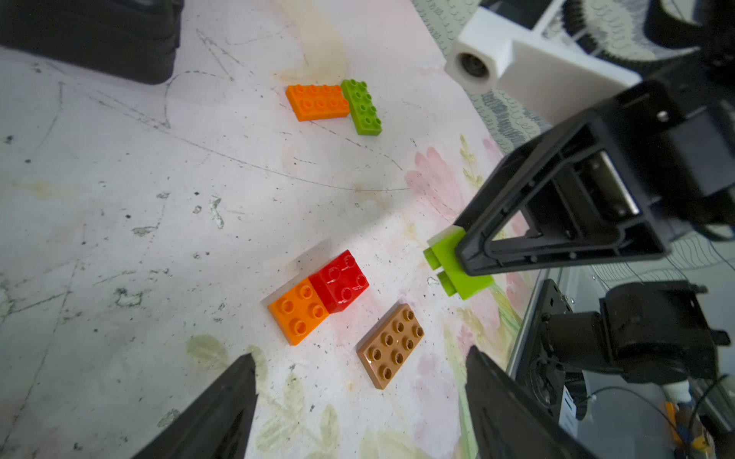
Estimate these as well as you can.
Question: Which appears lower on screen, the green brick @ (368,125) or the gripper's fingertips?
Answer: The gripper's fingertips are lower in the photo.

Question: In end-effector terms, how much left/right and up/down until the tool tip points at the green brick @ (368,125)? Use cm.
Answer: Adjust 0.8 centimeters to the right and 4.9 centimeters up.

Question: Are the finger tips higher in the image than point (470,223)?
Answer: No.

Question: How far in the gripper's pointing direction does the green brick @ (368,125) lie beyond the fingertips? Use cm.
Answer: The green brick @ (368,125): 24.3 centimeters.

